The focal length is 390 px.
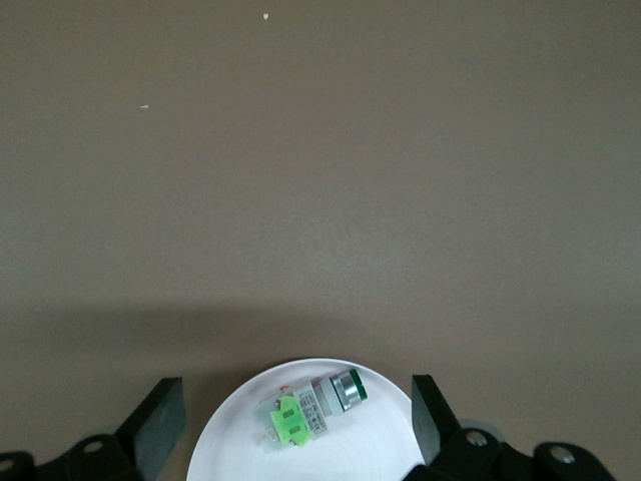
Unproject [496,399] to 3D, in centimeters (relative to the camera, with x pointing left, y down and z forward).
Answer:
(-14.3, 12.9, 31.6)

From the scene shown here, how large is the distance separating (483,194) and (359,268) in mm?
127

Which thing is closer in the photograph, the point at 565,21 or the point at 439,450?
the point at 439,450

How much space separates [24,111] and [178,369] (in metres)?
0.233

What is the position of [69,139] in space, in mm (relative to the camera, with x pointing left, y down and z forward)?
(198, -80, 301)

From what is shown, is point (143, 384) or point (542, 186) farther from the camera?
point (542, 186)

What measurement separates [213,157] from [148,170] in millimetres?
52

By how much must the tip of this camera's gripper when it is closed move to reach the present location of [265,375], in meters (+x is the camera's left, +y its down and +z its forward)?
(0.031, 0.038, 0.119)

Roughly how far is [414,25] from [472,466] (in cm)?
35.6

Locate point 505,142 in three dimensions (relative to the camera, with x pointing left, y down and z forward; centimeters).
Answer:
(-16.2, -8.8, 34.1)

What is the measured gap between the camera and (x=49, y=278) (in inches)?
11.36

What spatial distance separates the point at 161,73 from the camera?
31.4 cm

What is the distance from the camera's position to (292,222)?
0.313m

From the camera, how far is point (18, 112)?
0.299 meters

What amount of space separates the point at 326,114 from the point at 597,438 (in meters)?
0.354

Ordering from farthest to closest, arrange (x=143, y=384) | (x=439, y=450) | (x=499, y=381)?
(x=499, y=381)
(x=143, y=384)
(x=439, y=450)

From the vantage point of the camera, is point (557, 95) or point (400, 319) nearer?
point (400, 319)

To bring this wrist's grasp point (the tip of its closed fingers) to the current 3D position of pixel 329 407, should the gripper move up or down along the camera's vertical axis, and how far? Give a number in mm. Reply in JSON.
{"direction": "down", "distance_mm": 57}

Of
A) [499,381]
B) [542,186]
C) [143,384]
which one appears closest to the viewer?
[143,384]

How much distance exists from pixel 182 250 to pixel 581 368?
346mm

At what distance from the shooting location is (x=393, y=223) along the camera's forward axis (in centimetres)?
32.2

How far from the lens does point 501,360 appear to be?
12.60 inches

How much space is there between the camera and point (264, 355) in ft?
0.985

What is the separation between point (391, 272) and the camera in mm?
318

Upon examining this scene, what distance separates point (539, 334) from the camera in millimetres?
326

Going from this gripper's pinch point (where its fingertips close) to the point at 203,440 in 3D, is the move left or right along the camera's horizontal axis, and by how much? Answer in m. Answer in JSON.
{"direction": "left", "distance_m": 0.075}

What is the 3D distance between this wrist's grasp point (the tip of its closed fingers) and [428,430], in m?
0.060
